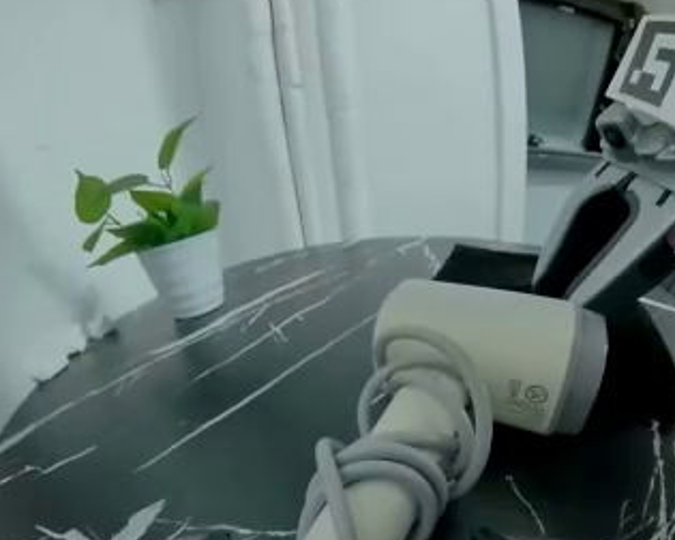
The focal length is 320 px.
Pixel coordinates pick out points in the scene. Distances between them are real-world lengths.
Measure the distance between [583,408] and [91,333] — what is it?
1.781 feet

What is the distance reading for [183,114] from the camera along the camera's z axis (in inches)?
36.58

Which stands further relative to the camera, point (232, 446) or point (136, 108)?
point (136, 108)

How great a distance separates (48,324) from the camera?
0.35m

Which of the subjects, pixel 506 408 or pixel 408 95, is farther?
pixel 408 95

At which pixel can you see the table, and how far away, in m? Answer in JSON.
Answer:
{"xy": [193, 408], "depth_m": 0.214}

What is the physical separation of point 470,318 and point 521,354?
0.03 metres

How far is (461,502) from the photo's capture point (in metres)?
0.11

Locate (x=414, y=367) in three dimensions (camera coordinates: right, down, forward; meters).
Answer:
(0.036, 0.044, 0.143)

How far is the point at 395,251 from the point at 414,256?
0.157ft

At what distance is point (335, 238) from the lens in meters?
0.92

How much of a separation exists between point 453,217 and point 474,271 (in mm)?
757

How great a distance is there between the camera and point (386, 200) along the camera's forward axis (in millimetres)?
1044

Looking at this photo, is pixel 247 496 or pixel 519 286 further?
pixel 519 286

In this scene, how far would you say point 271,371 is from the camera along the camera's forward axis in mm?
249

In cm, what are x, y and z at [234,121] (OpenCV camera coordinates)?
(-27.6, -41.9, 90.0)

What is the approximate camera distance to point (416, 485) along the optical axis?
0.295ft

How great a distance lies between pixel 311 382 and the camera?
0.23 meters
